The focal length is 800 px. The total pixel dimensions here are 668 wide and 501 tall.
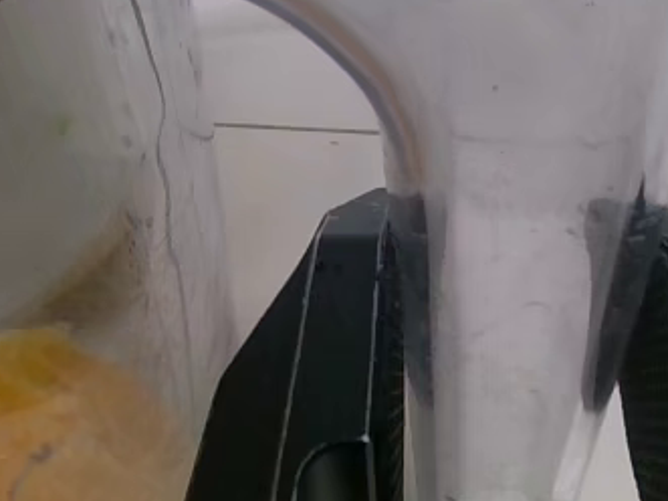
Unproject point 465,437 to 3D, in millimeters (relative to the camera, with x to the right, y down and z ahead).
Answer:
(14, 20, 87)

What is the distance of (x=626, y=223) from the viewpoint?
0.240 ft

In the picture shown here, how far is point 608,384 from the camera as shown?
83 millimetres

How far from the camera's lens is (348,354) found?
0.216ft

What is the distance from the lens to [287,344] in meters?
0.067

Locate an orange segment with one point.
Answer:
[47,451]

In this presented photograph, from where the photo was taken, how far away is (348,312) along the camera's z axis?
0.069m

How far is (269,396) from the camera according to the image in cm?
6.4

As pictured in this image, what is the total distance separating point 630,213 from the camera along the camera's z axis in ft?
0.241

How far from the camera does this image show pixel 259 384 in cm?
6.5

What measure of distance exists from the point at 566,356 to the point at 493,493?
0.024 m

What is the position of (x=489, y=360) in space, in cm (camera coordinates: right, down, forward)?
(1.5, 1.1, 7.9)
